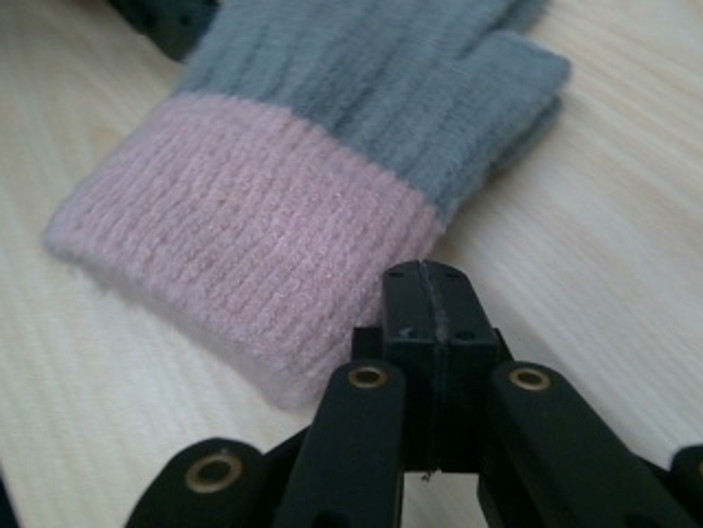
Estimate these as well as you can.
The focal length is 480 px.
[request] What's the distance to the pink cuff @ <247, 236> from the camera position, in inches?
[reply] 4.6
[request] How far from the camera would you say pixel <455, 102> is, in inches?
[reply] 5.3
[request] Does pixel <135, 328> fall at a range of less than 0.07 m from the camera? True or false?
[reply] False
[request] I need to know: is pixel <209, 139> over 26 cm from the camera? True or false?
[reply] False
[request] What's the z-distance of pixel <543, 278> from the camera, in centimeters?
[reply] 12.6
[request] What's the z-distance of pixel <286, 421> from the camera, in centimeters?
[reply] 12.2
